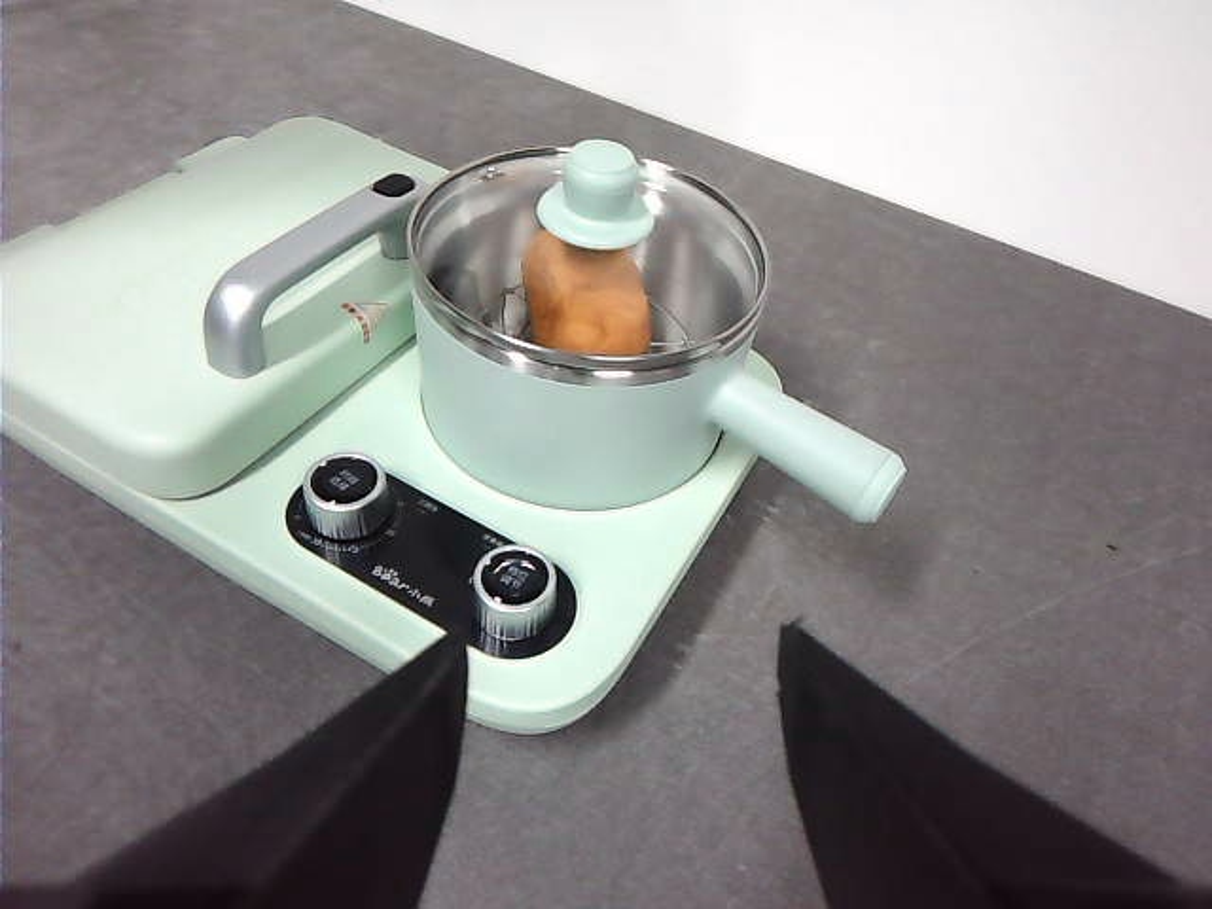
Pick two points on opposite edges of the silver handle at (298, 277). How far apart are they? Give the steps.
Actual size ≈ 13.1 cm
Opposite edges: (206, 350), (418, 184)
Size in the image = sqrt((418 - 206)^2 + (350 - 184)^2) = 269 px
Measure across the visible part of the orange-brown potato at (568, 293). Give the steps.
Actual size ≈ 5.5 cm
Opposite edges: (527, 293), (644, 293)
Size in the image = 644 - 527 = 117 px
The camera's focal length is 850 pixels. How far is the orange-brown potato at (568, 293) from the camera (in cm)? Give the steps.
Distance = focal length * actual size / size in the image = 850 * 5.5 / 117 = 40.0 cm
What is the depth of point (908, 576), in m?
0.46
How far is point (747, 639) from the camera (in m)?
0.42
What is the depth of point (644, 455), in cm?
37.0
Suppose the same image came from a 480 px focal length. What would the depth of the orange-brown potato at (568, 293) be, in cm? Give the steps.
Distance = focal length * actual size / size in the image = 480 * 5.5 / 117 = 22.6 cm
